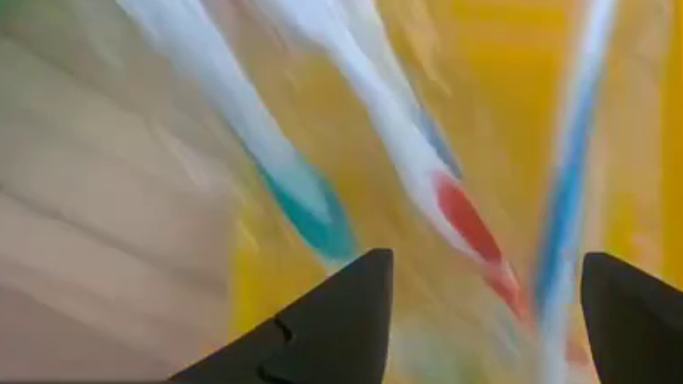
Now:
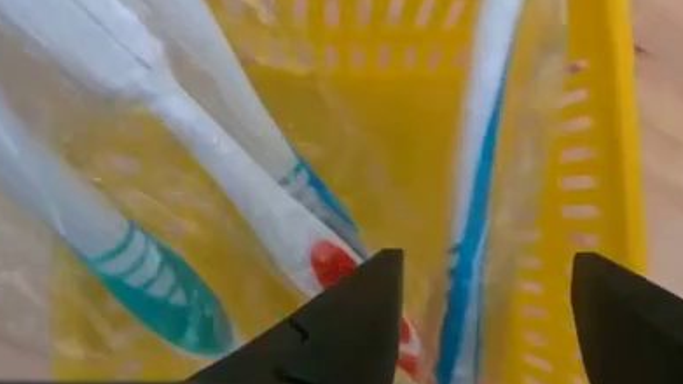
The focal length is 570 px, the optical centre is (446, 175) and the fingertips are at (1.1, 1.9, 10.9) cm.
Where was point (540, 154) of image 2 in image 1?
[619, 132]
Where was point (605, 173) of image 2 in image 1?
[671, 151]
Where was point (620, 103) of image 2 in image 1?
out of view
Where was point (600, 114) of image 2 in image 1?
[672, 100]
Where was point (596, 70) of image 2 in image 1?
[671, 59]
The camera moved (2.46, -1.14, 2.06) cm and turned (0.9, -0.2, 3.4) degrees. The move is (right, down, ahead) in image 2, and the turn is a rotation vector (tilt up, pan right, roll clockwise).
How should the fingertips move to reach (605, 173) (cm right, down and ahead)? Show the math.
Match in image 1: (671, 151)
Lens distortion: small
Without the rotation = (671, 151) rotated by (-0.9, 0.2, -3.4) degrees = (672, 147)
Parallax in x = 672 - 605 = 67 px
Pixels from centre = 672 - 446 = 226 px
Depth = (focal length * move right - pixels from centre * move ahead) / parallax = (570 * 2.46 - 226 * 2.06) / 67 = (1402.2 - 465.56) / 67 = 936.64 / 67 = 14.0 cm
Right of the camera = (x - centre x) * depth / focal length = (605 - 446) * 14.0 / 570 = 3.9 cm
Down from the camera = (y - centre y) * depth / focal length = (173 - 175) * 14.0 / 570 = 0.0 cm
Offset = (right, down, depth) - fingertips = (3.9, 0.0, 14.0) - (1.1, 1.9, 10.9) = (2.8, -1.9, 3.1) cm
Between the fingers? no
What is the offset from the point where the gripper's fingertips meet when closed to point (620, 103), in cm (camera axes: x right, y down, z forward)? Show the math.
Match in image 1: out of view, so can't triangulate
Depth by eye: about 12.6 cm
Right of the camera = (x - centre x) * depth / focal length = (620 - 446) * 12.6 / 570 = 3.8 cm
Down from the camera = (y - centre y) * depth / focal length = (103 - 175) * 12.6 / 570 = -1.6 cm
Offset = (right, down, depth) - fingertips = (3.8, -1.6, 12.6) - (1.1, 1.9, 10.9) = (2.7, -3.5, 1.7) cm
Between the fingers? no
